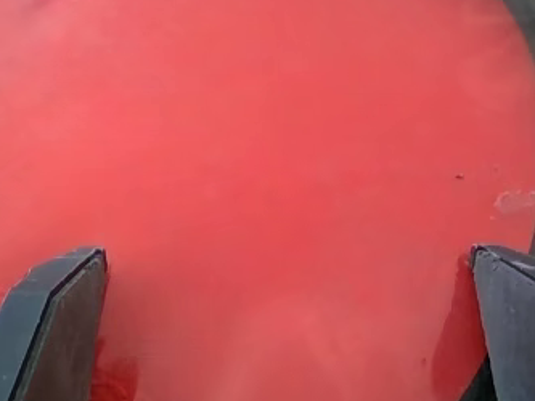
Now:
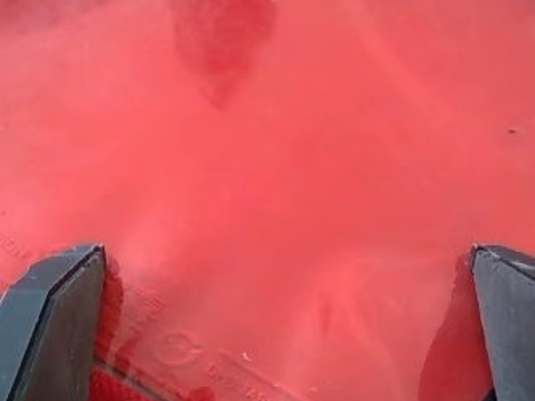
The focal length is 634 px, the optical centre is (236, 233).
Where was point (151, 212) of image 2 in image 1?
hidden
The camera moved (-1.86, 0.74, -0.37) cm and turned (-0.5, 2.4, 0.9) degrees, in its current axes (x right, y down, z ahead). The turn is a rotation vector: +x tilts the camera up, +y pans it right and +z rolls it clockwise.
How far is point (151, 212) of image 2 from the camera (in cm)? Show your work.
In image 1: hidden, so can't triangulate
Depth ≈ 14.2 cm
